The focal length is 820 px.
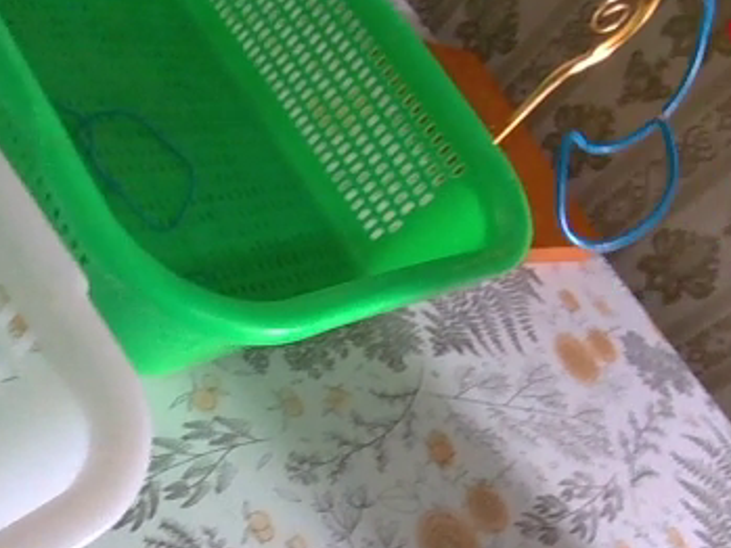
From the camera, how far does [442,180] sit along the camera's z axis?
46.0 centimetres

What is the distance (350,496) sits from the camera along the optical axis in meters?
0.38

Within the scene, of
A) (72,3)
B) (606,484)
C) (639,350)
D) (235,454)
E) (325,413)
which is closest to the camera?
(235,454)

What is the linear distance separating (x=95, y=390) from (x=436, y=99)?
302 millimetres

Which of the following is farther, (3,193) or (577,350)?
(577,350)

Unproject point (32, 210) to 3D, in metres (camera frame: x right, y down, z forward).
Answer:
(-0.097, -0.019, 0.230)

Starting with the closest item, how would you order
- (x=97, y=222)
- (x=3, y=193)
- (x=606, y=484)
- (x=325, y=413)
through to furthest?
(x=3, y=193) < (x=97, y=222) < (x=325, y=413) < (x=606, y=484)

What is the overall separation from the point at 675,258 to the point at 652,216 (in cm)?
4.1

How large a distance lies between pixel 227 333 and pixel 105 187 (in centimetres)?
16.5

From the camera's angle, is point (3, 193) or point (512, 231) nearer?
point (3, 193)

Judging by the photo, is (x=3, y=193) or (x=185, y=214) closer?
(x=3, y=193)

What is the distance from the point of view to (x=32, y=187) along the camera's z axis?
0.28 metres

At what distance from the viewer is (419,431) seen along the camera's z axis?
17.10 inches

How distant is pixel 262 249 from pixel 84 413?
0.23 meters

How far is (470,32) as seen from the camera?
0.81 m

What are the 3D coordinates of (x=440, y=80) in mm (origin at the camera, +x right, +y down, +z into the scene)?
(40, -106, 464)

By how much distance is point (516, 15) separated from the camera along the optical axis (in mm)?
778

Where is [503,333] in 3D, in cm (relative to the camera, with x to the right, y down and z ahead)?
(8.8, 3.9, 53.9)

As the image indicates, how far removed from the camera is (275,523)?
344 millimetres

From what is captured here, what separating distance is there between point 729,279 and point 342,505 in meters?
0.46

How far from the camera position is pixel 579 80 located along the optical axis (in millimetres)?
752

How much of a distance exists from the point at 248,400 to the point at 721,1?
518 mm

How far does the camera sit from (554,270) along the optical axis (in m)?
0.63
